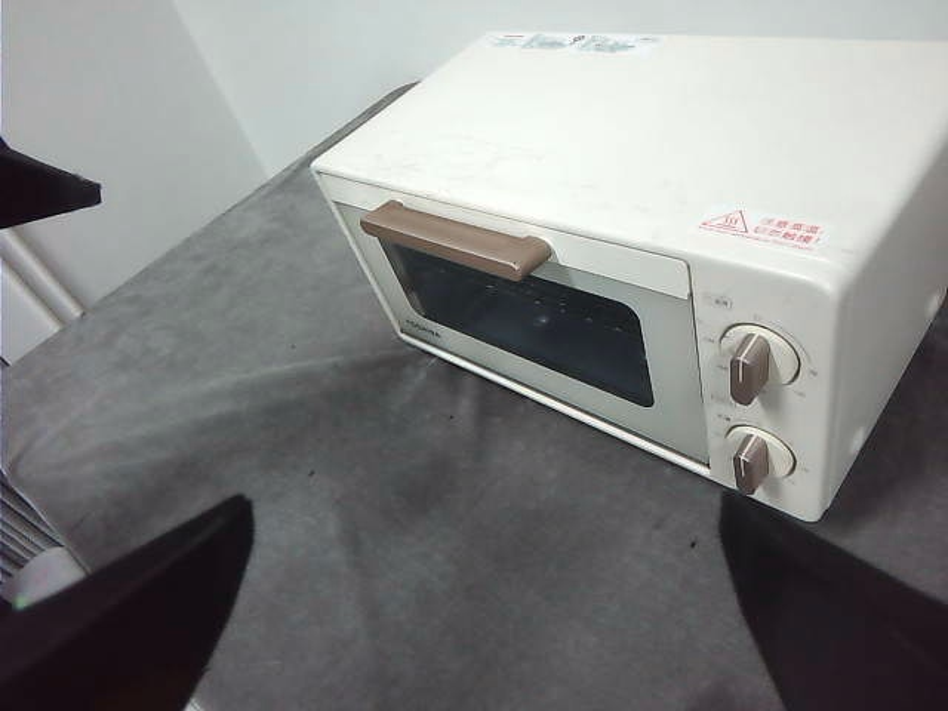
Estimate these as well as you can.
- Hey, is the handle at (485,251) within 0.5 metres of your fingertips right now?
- Yes.
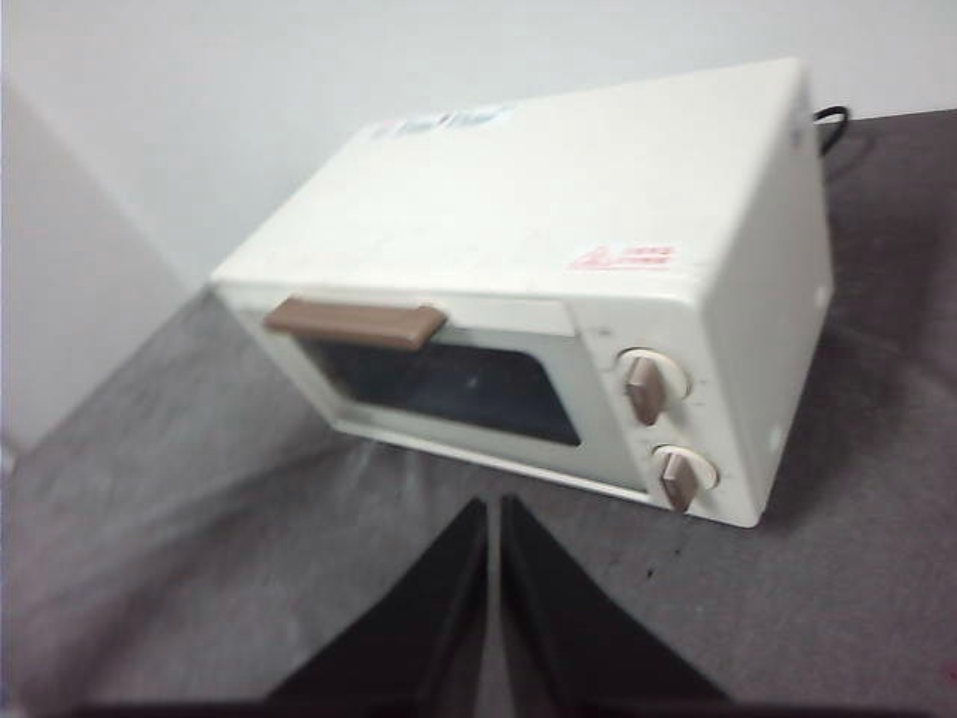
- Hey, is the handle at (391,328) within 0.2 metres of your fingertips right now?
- No.
